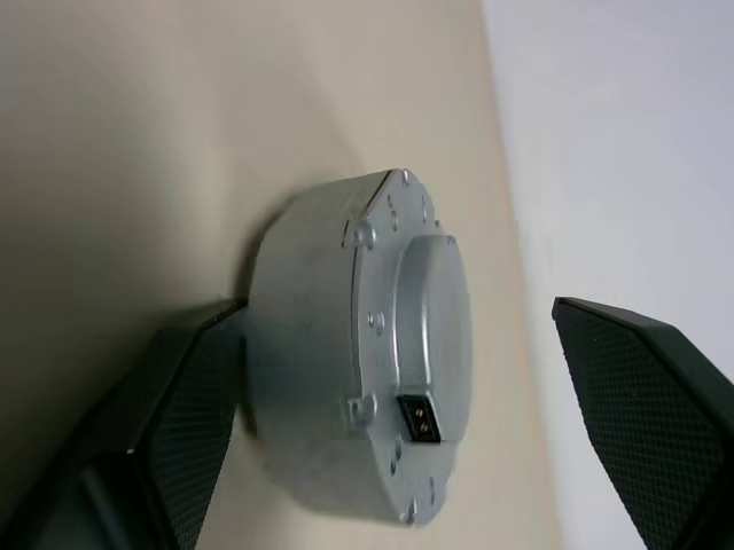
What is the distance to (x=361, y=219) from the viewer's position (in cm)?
9.1

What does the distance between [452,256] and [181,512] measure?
8.5 centimetres

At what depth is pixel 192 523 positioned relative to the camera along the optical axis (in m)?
0.070

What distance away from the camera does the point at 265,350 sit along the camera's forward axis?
0.295 ft

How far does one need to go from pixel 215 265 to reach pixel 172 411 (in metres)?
0.047

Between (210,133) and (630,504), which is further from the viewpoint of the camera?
(210,133)

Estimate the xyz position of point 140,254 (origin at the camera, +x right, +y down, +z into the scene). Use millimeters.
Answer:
(-43, -4, 87)

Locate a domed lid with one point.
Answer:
[435,331]

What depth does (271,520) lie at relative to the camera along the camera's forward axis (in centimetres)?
10.2

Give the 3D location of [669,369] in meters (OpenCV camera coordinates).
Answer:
(0.044, 0.013, 0.064)

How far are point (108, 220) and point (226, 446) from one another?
4.7 cm

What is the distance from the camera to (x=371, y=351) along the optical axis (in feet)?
0.283

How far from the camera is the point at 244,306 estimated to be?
0.308 ft

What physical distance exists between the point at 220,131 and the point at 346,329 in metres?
0.061

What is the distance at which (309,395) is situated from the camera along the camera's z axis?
0.284 ft

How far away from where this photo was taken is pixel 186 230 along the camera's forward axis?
0.096 metres

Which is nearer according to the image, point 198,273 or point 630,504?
point 630,504
